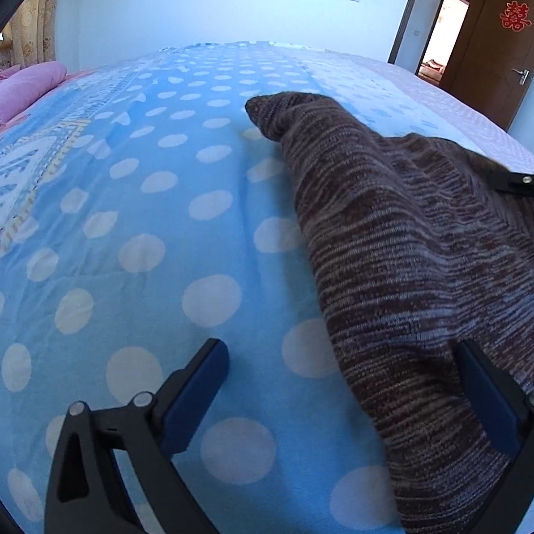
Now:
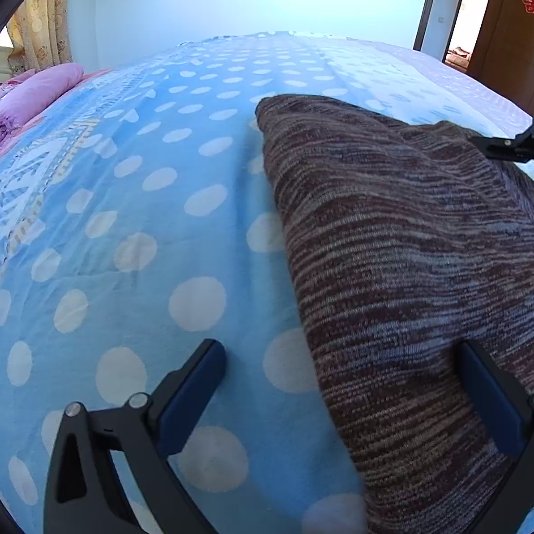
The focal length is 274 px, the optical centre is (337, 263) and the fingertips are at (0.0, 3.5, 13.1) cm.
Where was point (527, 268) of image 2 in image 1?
[504, 266]
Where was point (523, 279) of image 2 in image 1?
[500, 278]
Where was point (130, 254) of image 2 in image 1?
[137, 255]
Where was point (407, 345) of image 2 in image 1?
[419, 332]
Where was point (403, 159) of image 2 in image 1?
[393, 164]
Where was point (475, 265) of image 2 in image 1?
[459, 266]
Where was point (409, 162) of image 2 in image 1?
[399, 167]
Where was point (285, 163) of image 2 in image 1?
[307, 161]
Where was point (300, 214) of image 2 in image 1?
[327, 212]
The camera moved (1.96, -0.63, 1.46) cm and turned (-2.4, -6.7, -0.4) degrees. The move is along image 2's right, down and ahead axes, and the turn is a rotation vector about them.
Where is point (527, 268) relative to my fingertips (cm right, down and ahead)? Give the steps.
In image 1: (504, 266)
Lens distortion: too large to triangulate
Estimated depth ≈ 13.0 cm
Right of the camera ≈ 10.9 cm
Down from the camera ≈ 0.3 cm
From the fingertips = (right, down, depth) - fingertips = (10.9, 0.3, 13.0) - (0.0, 3.5, 13.1) = (10.9, -3.2, -0.1) cm
Between the fingers? no
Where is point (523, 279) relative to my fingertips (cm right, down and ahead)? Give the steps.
In image 1: (500, 278)
Lens distortion: too large to triangulate
Estimated depth ≈ 12.5 cm
Right of the camera ≈ 10.2 cm
Down from the camera ≈ 0.9 cm
From the fingertips = (right, down, depth) - fingertips = (10.2, 0.9, 12.5) - (0.0, 3.5, 13.1) = (10.2, -2.6, -0.6) cm
Between the fingers? no
